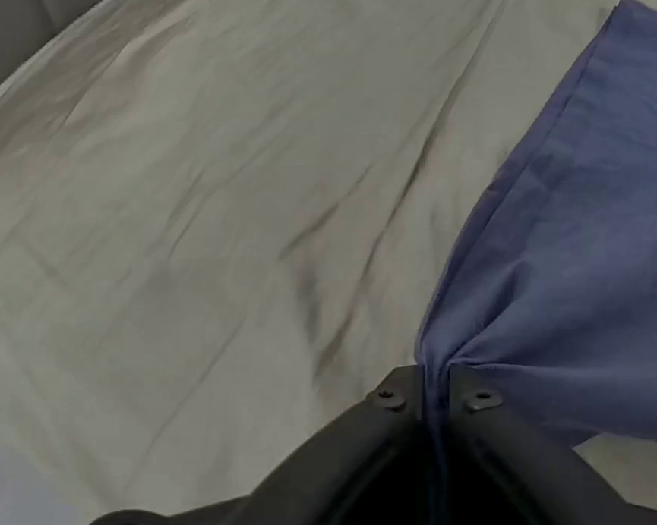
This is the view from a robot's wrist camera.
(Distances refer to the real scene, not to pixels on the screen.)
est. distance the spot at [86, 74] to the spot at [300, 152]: 28 cm
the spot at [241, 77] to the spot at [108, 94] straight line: 13 cm
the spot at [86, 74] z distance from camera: 38 cm
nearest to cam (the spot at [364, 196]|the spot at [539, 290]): the spot at [539, 290]
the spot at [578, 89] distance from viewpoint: 26 cm
